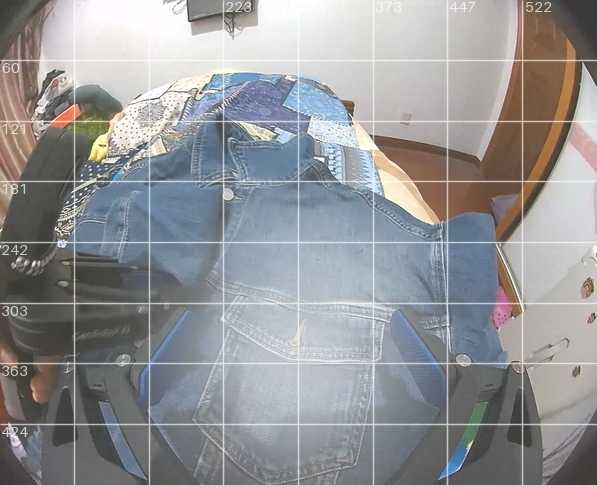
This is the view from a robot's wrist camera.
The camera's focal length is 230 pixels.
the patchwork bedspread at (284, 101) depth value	53.9cm
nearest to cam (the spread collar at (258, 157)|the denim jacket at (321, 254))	the denim jacket
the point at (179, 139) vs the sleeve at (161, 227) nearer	the sleeve at (161, 227)
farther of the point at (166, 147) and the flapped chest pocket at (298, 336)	the point at (166, 147)
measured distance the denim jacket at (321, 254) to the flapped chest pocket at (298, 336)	8.7cm
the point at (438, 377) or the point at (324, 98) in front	the point at (438, 377)
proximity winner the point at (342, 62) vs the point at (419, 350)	the point at (419, 350)
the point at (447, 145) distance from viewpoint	145.7cm
